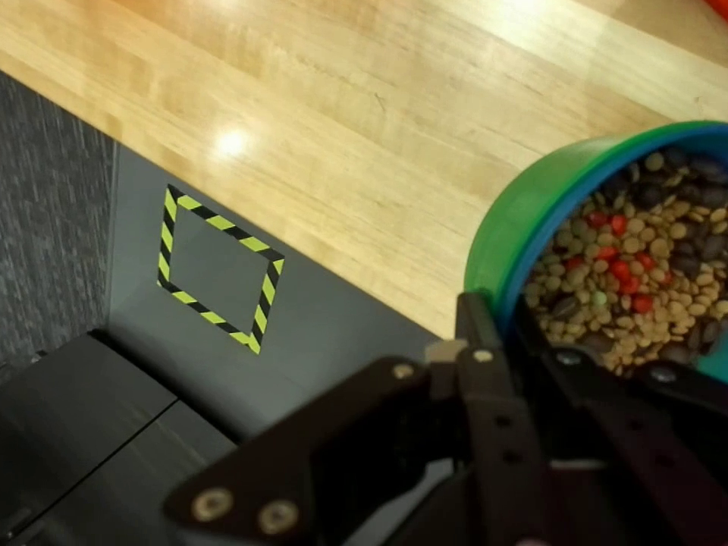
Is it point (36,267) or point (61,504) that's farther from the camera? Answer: point (36,267)
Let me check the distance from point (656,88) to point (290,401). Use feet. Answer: about 6.4 feet
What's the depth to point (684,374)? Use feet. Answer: about 0.4 feet
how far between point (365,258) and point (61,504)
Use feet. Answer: about 6.4 feet
